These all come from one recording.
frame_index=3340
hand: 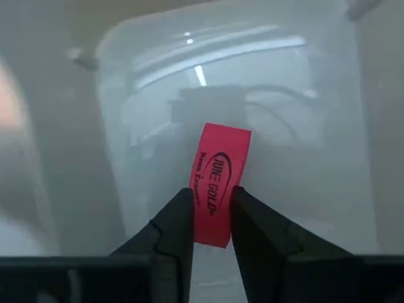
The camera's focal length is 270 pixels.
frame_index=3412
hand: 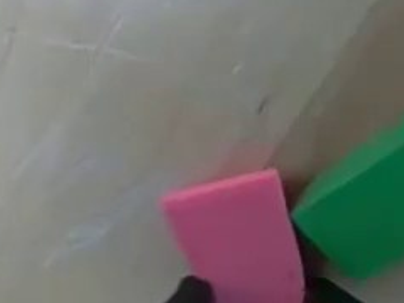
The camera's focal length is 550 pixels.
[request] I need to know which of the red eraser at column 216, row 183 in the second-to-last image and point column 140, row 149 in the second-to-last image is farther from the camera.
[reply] Point column 140, row 149 in the second-to-last image.
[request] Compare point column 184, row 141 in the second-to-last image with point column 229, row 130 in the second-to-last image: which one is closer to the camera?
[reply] Point column 229, row 130 in the second-to-last image.
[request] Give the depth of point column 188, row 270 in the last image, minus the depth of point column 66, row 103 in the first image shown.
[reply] -3.3 cm.
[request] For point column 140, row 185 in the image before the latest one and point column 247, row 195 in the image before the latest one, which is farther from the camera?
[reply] Point column 140, row 185 in the image before the latest one.
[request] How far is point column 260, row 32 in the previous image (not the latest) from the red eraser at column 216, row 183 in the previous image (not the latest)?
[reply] Around 7.5 cm.
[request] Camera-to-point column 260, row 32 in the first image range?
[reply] Around 12.8 cm.
